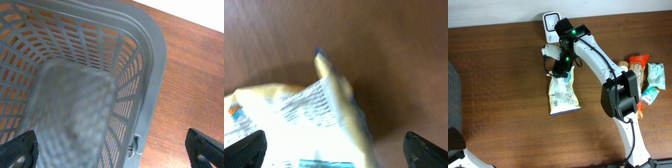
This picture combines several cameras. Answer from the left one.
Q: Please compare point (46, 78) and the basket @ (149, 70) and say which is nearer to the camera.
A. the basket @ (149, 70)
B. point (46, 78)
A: A. the basket @ (149, 70)
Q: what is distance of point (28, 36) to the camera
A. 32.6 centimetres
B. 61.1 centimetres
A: A. 32.6 centimetres
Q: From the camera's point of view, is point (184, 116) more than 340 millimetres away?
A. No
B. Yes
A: B. Yes
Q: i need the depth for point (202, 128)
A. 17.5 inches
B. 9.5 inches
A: A. 17.5 inches
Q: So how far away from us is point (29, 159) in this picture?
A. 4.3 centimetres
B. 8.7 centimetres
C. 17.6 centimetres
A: B. 8.7 centimetres
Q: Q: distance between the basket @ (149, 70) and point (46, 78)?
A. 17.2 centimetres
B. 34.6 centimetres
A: B. 34.6 centimetres
